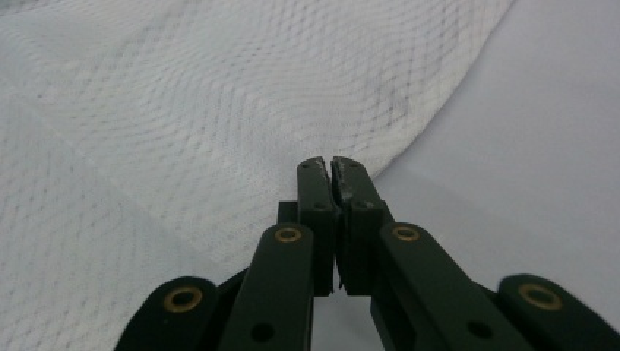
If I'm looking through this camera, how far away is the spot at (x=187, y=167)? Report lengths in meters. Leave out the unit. 0.127
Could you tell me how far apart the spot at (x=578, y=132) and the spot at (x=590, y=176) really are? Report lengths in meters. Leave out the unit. 0.019
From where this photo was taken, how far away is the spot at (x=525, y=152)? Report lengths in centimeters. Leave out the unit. 12.5
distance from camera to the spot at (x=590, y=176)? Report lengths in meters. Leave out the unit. 0.117
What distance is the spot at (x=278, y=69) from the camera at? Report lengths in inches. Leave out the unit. 6.2
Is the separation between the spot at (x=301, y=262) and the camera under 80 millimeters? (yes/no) Yes.
